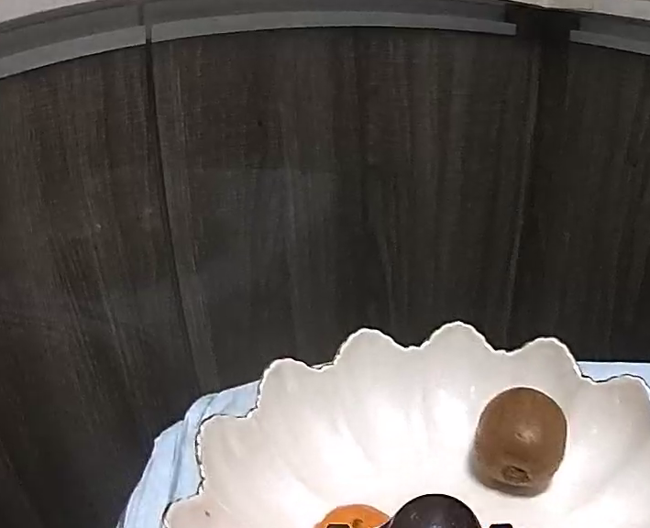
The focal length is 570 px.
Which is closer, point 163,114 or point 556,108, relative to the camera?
point 163,114

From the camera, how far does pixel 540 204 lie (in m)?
0.658

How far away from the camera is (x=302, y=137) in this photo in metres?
0.477

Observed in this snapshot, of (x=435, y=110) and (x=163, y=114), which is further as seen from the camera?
(x=435, y=110)

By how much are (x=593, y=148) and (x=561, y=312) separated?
0.217 metres

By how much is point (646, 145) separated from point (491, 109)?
0.563ft

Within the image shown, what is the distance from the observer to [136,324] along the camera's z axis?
441 mm

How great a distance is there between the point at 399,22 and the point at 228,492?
42.1 cm

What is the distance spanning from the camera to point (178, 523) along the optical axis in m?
0.226

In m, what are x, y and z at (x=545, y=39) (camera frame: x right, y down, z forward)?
(0.239, -0.275, 0.592)

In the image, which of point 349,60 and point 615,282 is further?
point 615,282

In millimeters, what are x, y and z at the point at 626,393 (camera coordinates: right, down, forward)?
(181, 73, 299)

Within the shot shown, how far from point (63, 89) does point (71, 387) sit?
0.229 m

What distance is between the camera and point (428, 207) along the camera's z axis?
0.589 m

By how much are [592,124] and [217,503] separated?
21.35 inches

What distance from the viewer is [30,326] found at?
386 millimetres

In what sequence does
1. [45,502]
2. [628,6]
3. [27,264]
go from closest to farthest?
[27,264]
[45,502]
[628,6]

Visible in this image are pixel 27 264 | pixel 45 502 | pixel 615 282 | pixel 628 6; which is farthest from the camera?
pixel 615 282

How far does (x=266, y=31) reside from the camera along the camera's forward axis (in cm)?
42.5

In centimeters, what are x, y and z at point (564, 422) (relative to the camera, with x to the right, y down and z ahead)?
(14.1, 9.0, 30.1)

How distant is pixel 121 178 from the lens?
0.398 m

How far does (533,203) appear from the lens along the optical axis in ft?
2.185

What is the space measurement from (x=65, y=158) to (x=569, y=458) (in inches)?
15.54
